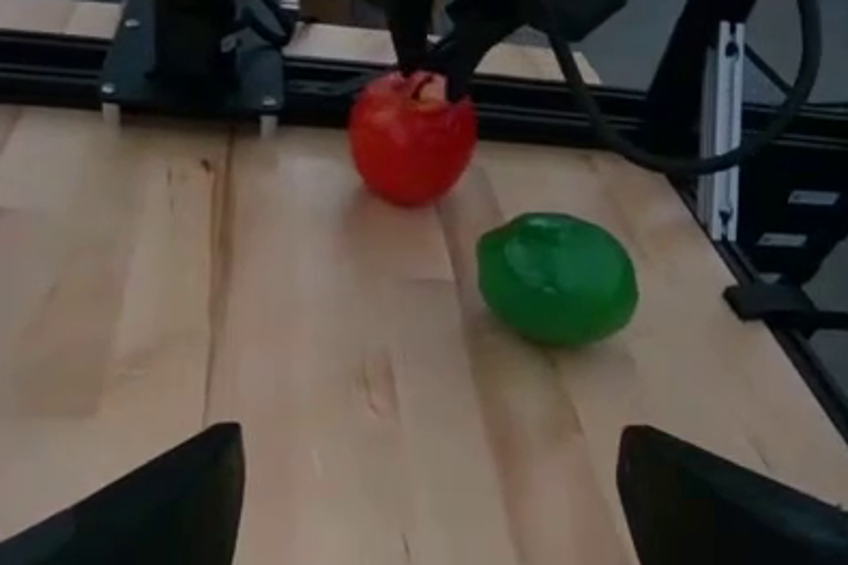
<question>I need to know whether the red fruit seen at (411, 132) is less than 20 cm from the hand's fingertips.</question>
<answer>No</answer>
